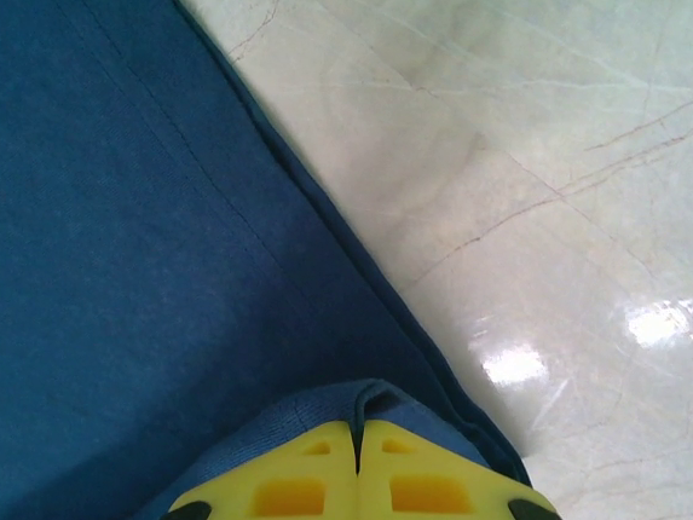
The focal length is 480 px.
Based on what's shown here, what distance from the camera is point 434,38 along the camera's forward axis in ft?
0.36

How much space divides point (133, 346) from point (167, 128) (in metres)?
0.07

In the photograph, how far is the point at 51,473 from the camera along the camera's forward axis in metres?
0.18

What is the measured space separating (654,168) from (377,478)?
0.10 m

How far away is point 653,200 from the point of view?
0.12 m

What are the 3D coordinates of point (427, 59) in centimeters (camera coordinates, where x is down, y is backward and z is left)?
(-4.7, -11.2, -1.9)

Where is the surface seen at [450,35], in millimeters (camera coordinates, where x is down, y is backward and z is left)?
(-51, -109, -24)

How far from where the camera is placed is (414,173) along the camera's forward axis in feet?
0.40

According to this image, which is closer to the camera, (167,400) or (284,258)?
(284,258)

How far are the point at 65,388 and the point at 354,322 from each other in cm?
10.8

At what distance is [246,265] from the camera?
140 mm

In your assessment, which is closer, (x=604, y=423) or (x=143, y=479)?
(x=604, y=423)

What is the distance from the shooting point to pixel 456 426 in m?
0.14

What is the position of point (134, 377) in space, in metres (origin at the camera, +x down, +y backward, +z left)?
(0.040, -0.160, 0.072)

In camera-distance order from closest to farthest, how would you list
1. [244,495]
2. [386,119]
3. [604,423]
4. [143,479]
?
[244,495]
[386,119]
[604,423]
[143,479]

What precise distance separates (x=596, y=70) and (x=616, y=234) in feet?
0.13

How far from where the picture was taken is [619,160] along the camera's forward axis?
0.11 meters

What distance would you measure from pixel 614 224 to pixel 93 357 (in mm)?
164

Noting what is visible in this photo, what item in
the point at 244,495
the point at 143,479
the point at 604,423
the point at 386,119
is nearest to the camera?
the point at 244,495

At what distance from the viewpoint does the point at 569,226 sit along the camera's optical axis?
12.1 centimetres

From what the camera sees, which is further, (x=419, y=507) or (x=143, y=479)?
(x=143, y=479)

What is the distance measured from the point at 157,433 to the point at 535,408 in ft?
0.42

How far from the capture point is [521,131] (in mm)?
114
